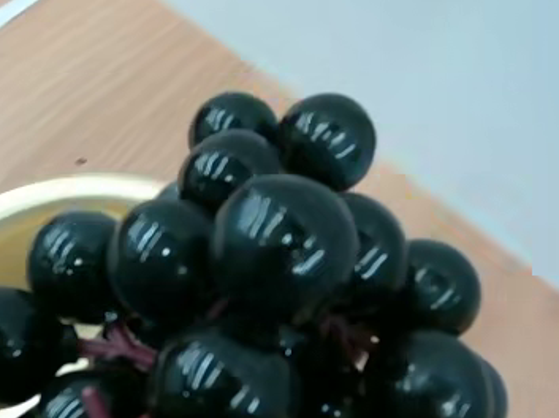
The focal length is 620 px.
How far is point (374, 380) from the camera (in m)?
0.11
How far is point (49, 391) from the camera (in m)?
0.10
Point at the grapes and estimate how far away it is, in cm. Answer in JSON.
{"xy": [260, 300], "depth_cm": 9.2}
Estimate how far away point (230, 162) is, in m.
0.11
